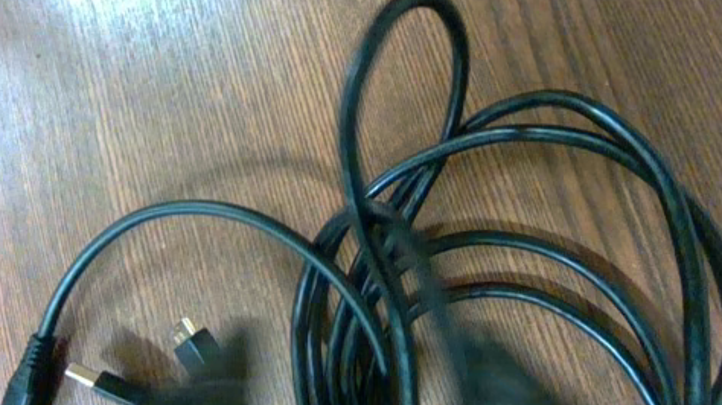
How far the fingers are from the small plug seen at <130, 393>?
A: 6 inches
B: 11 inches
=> A: 6 inches
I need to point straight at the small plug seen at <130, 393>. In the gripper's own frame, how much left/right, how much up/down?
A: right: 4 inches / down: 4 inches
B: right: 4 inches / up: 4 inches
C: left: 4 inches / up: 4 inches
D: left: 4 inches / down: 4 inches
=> D: left: 4 inches / down: 4 inches
